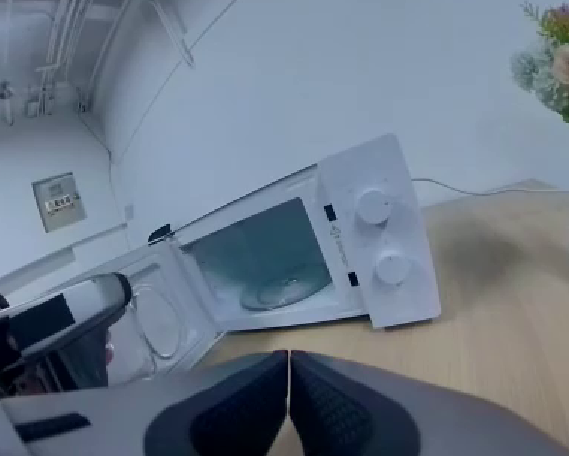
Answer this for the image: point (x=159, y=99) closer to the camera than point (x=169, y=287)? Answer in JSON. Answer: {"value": false}
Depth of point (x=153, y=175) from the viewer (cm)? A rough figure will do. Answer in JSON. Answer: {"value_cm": 187}
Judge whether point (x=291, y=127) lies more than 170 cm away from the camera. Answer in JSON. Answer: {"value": false}
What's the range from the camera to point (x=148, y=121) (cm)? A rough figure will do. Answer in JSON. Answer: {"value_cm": 171}
